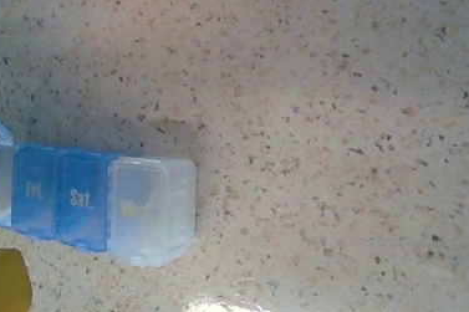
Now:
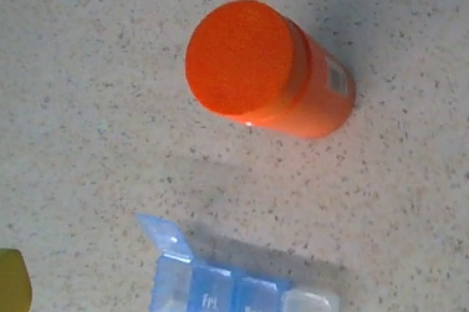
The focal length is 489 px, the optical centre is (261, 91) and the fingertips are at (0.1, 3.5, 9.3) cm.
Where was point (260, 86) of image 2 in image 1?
out of view
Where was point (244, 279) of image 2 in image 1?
[68, 152]
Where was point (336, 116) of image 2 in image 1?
out of view
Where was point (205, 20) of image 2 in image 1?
out of view
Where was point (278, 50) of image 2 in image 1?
out of view
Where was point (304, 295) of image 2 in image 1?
[133, 162]
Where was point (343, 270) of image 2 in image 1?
[203, 128]
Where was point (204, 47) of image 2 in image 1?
out of view
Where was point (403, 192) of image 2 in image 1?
[266, 3]
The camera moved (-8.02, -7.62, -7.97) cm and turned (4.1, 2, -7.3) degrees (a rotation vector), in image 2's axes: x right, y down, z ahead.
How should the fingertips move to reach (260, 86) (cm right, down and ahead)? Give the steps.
Same point in image 1: out of view, so can't triangulate
Estimated depth ≈ 19.6 cm
Right of the camera = (x − centre x) × depth ÷ focal length = (260 − 261) × 19.6 ÷ 489 = 0.0 cm
Down from the camera = (y − centre y) × depth ÷ focal length = (86 − 91) × 19.6 ÷ 489 = -0.2 cm
Offset = (right, down, depth) − fingertips = (0.0, -0.2, 19.6) − (0.1, 3.5, 9.3) = (-0.1, -3.7, 10.3) cm
Would the fingertips close on that exact spot? no
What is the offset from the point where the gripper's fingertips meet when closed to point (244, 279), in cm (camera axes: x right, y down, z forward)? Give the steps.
Same point in image 1: (68, 152)
Lens distortion: small
Corrected for the turn = (68, 152) rotated by (-4.1, -2, 7.3) degrees = (37, 162)
Parallax in x = 37 − 244 = -207 px
Pixels from centre = 37 − 261 = -224 px
Depth = (focal length × move right − pixels from centre × move ahead) ÷ parallax = (489 × (-8.02) − (-224) × (-7.97)) ÷ (-207) = (-3921.78 − 1785.28) ÷ (-207) = -5707.06 ÷ (-207) = 27.6 cm
Right of the camera = (x − centre x) × depth ÷ focal length = (244 − 261) × 27.6 ÷ 489 = -1.0 cm
Down from the camera = (y − centre y) × depth ÷ focal length = (279 − 91) × 27.6 ÷ 489 = 10.6 cm
Offset = (right, down, depth) − fingertips = (-1.0, 10.6, 27.6) − (0.1, 3.5, 9.3) = (-1.1, 7.1, 18.3) cm
Would the fingertips close on that exact spot? no
